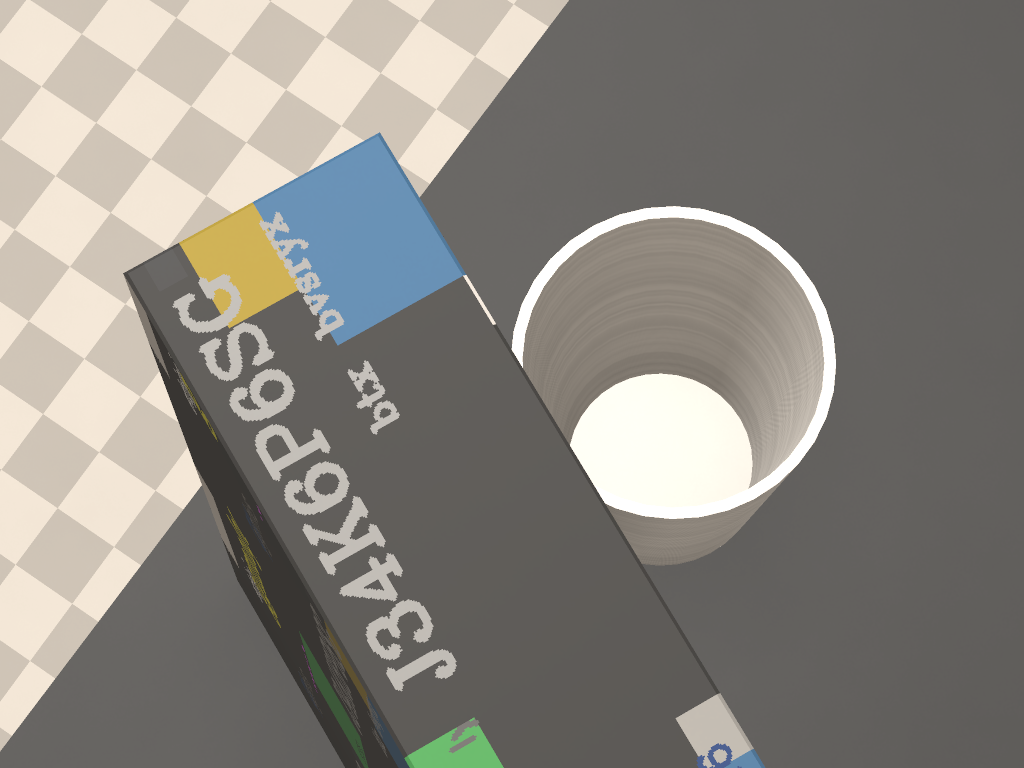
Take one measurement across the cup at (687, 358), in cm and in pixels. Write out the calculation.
True span ≈ 8.3 cm
Edge pixels: (604, 221), (770, 494)
Span in pixels = √((770 − 604)² + (494 − 221)²) = 320 px
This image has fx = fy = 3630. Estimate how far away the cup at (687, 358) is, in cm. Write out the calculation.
Depth = focal length × true span ÷ span in pixels = 3630 × 8.3 ÷ 320 = 94.2 cm
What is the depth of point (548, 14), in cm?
169.0
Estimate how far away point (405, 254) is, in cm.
74.0
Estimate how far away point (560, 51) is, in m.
1.061
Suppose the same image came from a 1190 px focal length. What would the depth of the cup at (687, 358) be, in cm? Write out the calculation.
Depth = focal length × true span ÷ span in pixels = 1190 × 8.3 ÷ 320 = 30.9 cm
